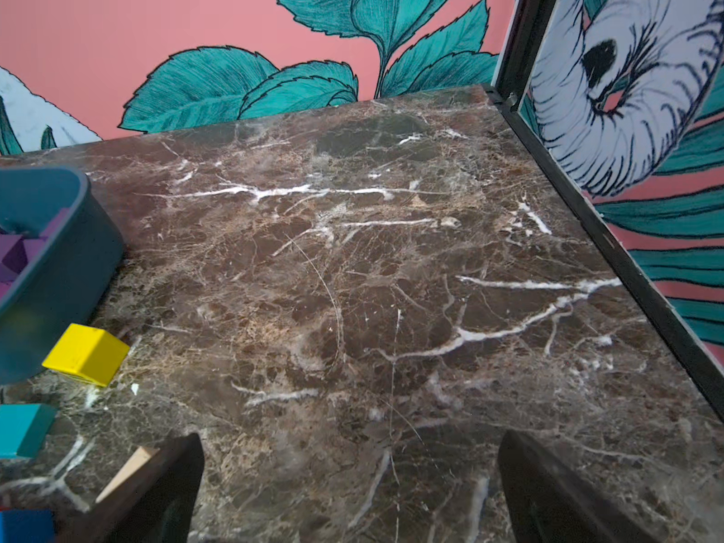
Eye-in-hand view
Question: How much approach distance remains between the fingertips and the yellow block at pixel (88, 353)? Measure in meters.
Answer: Approx. 0.095 meters.

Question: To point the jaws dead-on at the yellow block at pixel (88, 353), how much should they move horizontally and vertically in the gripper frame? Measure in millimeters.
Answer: Shift 170 millimeters to the left and 42 millimeters down.

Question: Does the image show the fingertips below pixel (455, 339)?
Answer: Yes.

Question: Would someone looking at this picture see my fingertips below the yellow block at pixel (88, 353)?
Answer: Yes.

